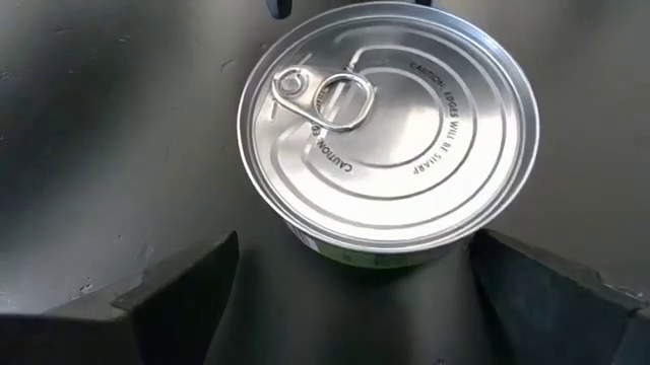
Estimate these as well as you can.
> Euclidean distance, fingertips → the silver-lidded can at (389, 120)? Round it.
roughly 4 cm
